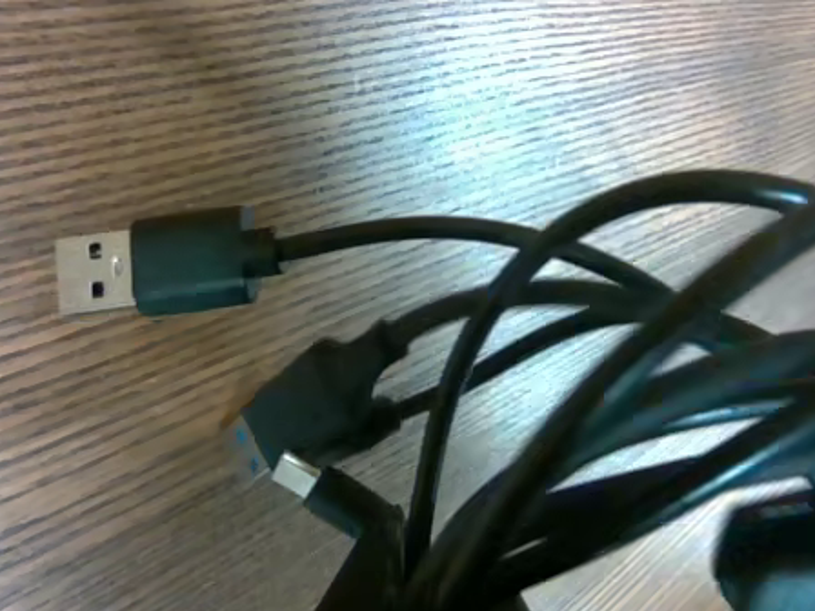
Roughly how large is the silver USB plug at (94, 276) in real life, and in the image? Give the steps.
Actual size ≈ 1.3 cm
Edge pixels: (92, 234), (97, 311)
Size in the image = sqrt((97 - 92)^2 + (311 - 234)^2) = 77 px
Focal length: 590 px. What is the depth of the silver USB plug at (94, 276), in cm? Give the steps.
Depth = focal length * actual size / size in the image = 590 * 1.3 / 77 = 10.0 cm
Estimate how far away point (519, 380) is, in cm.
17.1
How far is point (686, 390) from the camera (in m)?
0.074
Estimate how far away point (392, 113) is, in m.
0.124
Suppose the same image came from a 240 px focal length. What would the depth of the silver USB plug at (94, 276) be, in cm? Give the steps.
Depth = focal length * actual size / size in the image = 240 * 1.3 / 77 = 4.1 cm
